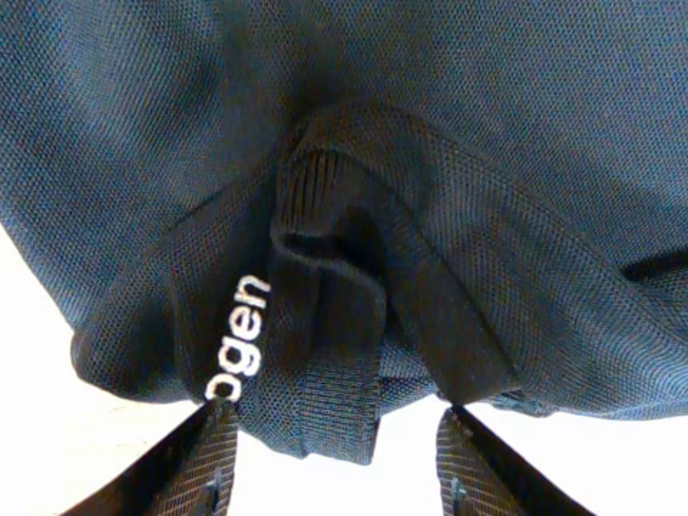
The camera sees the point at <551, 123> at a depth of 10 cm.
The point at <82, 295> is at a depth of 11 cm.
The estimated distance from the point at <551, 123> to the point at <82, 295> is 12 cm.
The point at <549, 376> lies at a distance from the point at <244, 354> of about 7 cm.
